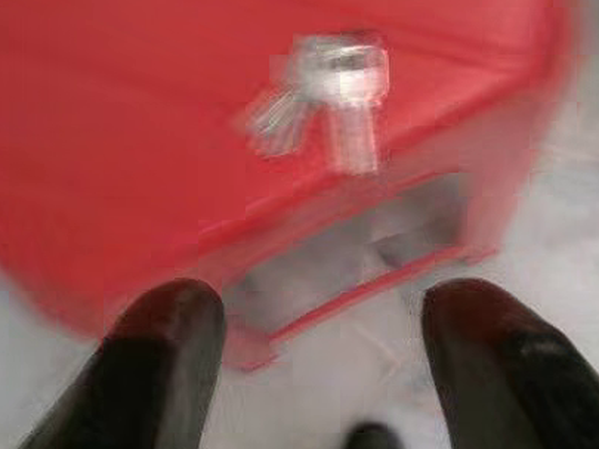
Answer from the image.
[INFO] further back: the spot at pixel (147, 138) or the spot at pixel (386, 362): The spot at pixel (386, 362).
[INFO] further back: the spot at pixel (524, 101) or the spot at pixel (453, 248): The spot at pixel (453, 248).
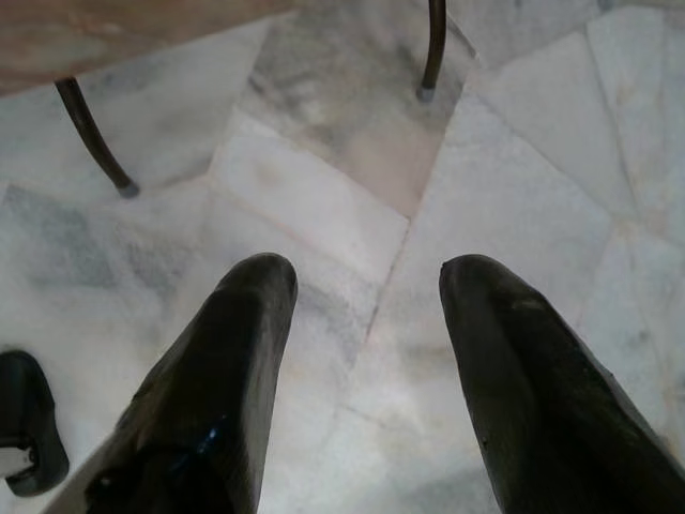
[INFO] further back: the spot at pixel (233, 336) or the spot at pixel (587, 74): The spot at pixel (587, 74).
